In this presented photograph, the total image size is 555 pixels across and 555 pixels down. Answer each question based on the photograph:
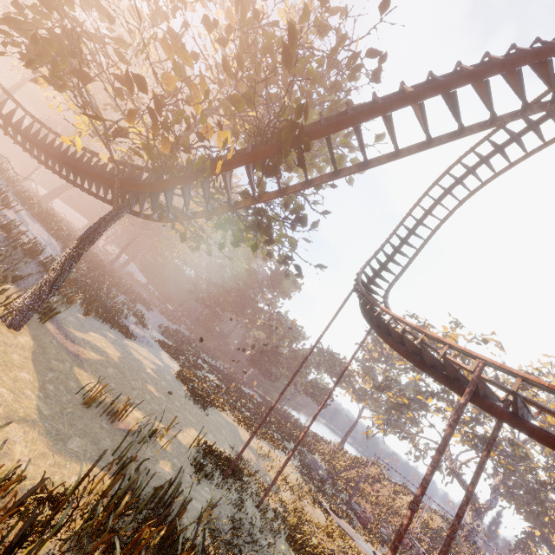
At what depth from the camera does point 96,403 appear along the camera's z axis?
11234 millimetres

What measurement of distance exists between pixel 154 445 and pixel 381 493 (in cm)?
4028

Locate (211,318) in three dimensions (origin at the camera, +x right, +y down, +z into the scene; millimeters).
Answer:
(-16704, 10372, 69875)

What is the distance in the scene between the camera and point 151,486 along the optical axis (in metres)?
9.10

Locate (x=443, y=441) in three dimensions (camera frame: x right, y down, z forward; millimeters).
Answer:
(4077, 4034, 6812)

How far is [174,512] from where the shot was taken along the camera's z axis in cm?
877

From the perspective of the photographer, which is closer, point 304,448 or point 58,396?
point 58,396

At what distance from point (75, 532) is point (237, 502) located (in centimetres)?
829

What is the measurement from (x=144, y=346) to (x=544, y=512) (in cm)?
6337

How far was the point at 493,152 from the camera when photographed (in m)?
16.2

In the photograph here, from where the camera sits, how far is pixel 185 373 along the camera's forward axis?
991 inches

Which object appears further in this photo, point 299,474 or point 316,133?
point 299,474

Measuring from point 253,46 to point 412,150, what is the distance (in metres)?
6.38

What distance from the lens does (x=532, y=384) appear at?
6562mm

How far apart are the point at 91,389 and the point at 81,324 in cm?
754

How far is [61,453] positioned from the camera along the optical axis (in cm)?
761

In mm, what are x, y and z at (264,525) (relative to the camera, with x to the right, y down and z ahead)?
(-586, 10790, 12094)

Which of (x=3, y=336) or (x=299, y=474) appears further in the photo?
(x=299, y=474)

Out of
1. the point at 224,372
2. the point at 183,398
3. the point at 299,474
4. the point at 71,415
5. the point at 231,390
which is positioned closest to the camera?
the point at 71,415

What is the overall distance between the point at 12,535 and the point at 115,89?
11669 millimetres

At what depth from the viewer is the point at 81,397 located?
35.1 feet

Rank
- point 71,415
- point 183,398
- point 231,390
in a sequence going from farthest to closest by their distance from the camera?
point 231,390 > point 183,398 > point 71,415

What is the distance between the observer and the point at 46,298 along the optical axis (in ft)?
36.2
